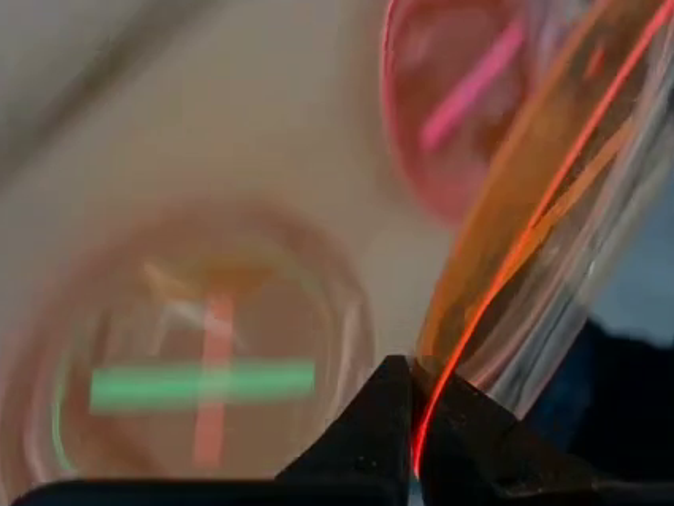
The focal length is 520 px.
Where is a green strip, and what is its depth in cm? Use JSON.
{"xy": [153, 387], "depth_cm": 20.4}
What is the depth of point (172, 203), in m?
0.193
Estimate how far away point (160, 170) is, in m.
0.187
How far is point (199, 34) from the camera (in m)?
0.186
